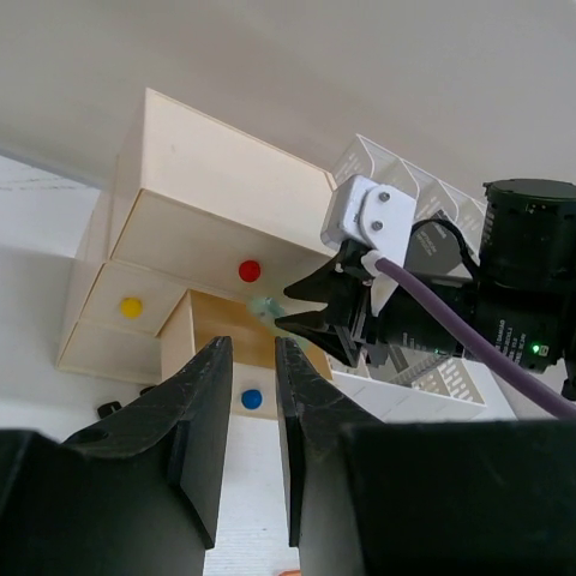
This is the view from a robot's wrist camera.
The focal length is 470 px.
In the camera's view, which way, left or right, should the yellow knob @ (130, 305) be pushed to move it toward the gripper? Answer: Right.
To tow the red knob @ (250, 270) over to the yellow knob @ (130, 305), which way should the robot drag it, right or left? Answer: Left.
